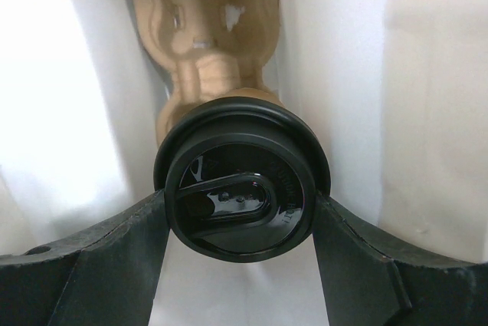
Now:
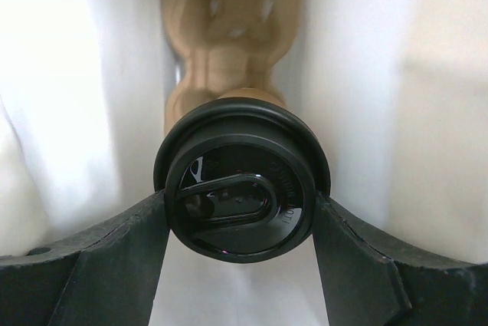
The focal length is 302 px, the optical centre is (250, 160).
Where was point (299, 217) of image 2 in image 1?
moved
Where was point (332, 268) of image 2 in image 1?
on the gripper
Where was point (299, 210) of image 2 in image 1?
moved
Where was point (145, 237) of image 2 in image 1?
on the gripper
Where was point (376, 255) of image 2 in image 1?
on the gripper
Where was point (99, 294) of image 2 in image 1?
on the gripper
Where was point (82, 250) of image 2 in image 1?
on the gripper
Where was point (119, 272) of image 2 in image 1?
on the gripper
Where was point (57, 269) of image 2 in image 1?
on the gripper
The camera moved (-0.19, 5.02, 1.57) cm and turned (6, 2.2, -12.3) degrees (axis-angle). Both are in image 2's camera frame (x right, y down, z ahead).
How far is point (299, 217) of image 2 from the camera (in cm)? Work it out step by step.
In image 1: it moved, so can't triangulate
Depth ~ 14.2 cm
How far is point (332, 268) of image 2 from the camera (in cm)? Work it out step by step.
In image 1: it moves with the camera, so can't triangulate
Depth ~ 11.0 cm
